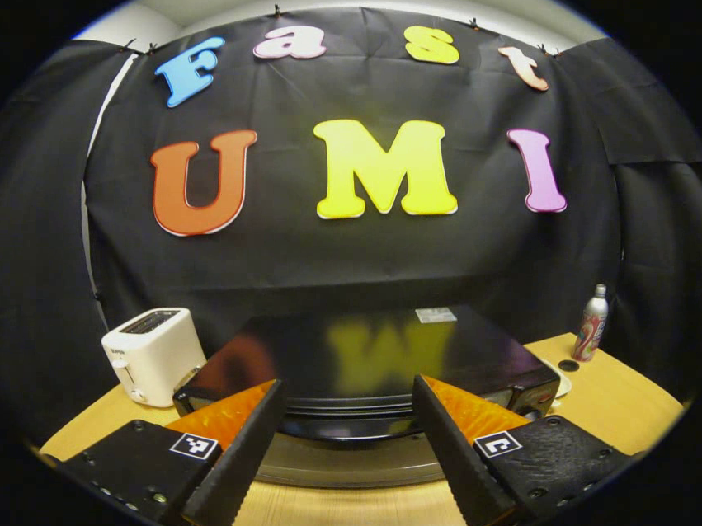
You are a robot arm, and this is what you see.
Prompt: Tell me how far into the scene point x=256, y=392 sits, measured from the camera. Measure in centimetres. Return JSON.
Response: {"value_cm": 11.7}

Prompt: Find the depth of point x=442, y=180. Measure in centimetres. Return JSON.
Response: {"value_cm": 55.8}

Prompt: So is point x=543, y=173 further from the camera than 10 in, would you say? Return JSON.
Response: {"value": true}

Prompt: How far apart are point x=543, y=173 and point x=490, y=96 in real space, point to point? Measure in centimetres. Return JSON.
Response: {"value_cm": 30.0}

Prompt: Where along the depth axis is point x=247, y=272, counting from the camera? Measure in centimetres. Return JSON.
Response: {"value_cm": 53.7}

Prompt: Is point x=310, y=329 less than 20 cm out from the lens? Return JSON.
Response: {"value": false}

